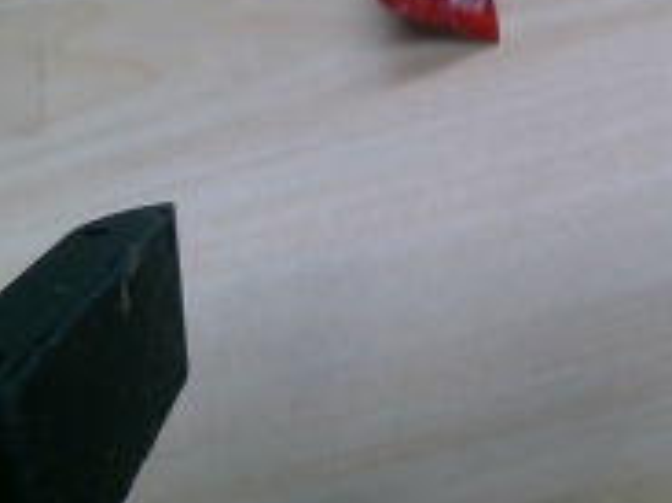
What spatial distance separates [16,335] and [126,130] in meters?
0.10

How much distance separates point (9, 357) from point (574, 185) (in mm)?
104

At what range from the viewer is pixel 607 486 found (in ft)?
0.39

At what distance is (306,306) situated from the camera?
0.461ft

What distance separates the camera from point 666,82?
5.88 inches

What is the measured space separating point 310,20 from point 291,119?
1.00 inches

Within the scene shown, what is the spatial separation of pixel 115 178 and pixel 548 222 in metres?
0.08

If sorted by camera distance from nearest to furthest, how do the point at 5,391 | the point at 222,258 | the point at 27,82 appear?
the point at 5,391, the point at 222,258, the point at 27,82

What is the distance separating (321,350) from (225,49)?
0.07m

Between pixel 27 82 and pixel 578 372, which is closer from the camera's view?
pixel 578 372

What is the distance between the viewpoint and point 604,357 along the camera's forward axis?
12.9 centimetres

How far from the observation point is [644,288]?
132 mm

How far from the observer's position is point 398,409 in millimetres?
130

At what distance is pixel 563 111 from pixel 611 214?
24 mm

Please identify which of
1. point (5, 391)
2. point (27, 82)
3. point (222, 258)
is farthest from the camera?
point (27, 82)

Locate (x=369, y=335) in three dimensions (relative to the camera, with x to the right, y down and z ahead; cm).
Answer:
(0.6, 1.4, 13.6)

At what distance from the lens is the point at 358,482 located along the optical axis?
12.7 cm

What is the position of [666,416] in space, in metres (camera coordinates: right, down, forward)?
(0.053, 0.026, 0.123)

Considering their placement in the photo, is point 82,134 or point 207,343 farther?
point 82,134

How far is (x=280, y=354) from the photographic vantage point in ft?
0.45

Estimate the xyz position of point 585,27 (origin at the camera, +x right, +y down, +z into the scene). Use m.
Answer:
(0.052, -0.046, 0.158)

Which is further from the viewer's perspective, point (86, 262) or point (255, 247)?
point (255, 247)

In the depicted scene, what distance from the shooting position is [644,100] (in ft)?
0.49
